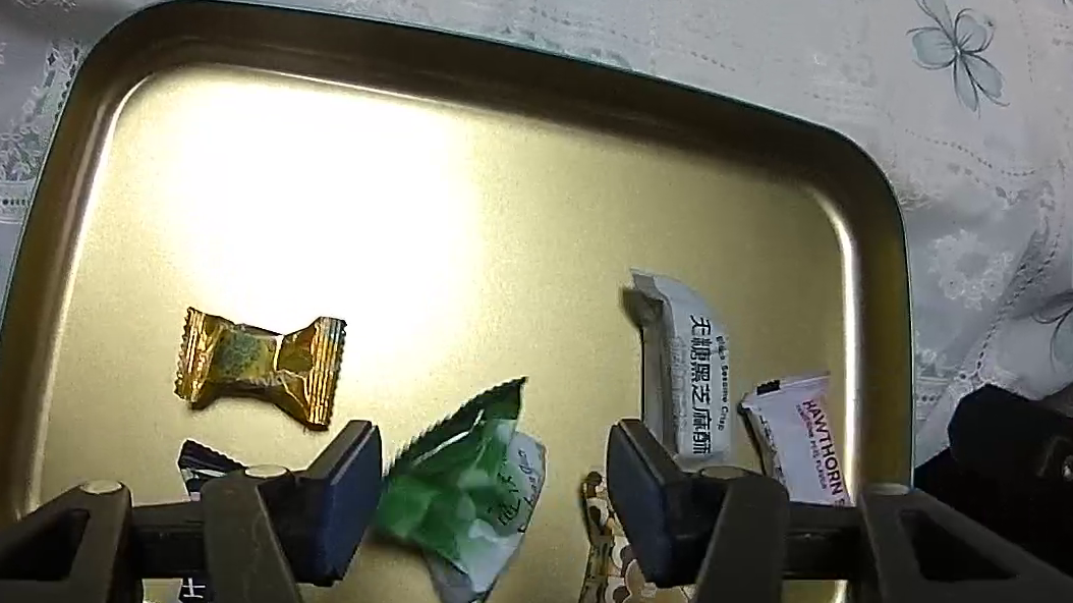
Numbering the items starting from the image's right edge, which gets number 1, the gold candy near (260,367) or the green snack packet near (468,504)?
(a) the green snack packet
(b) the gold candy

a

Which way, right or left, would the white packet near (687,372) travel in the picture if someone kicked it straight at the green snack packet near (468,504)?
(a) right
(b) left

b

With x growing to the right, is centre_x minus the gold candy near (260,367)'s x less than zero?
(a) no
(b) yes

a

